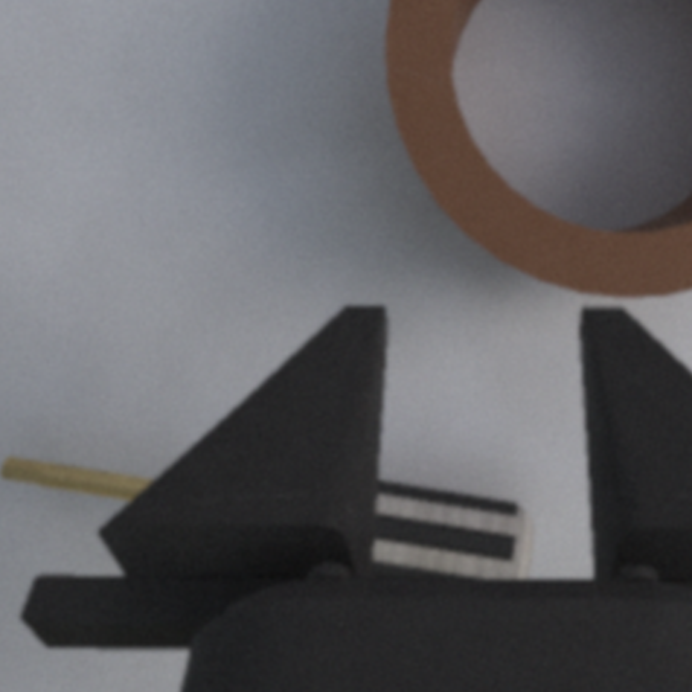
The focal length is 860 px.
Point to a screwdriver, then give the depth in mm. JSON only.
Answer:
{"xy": [405, 524], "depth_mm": 214}

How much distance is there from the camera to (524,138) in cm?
21.9

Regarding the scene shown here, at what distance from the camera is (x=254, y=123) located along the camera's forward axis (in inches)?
8.95

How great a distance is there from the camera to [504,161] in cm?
22.0

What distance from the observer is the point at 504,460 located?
23.1cm

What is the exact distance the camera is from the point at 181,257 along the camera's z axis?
235 millimetres

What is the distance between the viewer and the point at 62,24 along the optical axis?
23.0cm

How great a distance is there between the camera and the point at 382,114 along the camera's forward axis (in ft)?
0.731
